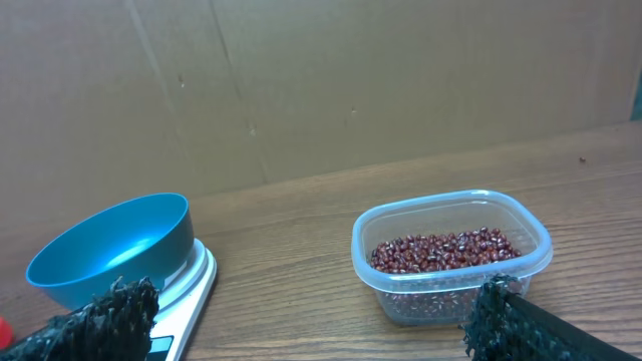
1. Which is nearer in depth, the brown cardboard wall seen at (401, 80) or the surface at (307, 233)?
The surface at (307, 233) is nearer.
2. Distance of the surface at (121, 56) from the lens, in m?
Roughly 0.57 metres.
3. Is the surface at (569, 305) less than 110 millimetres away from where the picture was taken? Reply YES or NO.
NO
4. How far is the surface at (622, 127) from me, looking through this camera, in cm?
54 centimetres.
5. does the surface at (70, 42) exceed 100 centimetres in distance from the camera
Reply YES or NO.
NO
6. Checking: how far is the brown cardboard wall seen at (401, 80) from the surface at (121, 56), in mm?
It's about 487 millimetres.
